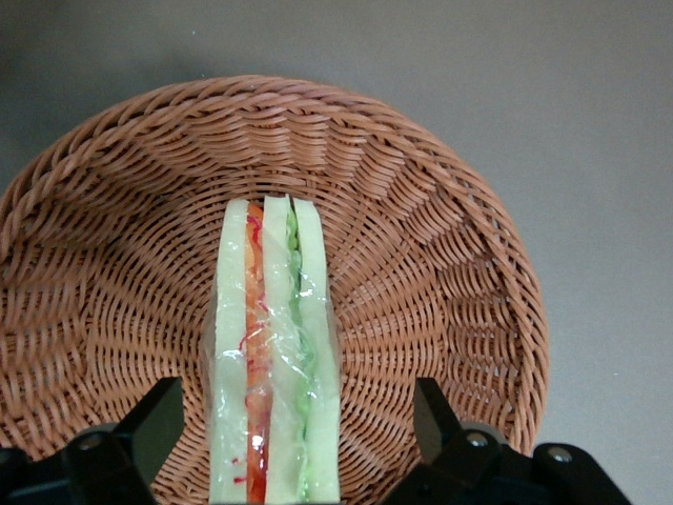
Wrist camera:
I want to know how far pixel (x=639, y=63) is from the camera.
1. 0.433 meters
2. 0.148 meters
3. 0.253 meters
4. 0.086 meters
3
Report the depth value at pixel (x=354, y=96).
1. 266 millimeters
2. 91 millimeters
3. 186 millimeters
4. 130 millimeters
3
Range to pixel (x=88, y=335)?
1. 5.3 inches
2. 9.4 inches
2
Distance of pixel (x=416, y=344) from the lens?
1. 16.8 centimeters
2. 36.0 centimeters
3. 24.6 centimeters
3
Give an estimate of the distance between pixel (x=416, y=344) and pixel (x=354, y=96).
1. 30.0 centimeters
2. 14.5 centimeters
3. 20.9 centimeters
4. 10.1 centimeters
2
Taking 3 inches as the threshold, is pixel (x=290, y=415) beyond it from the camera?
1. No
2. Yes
2
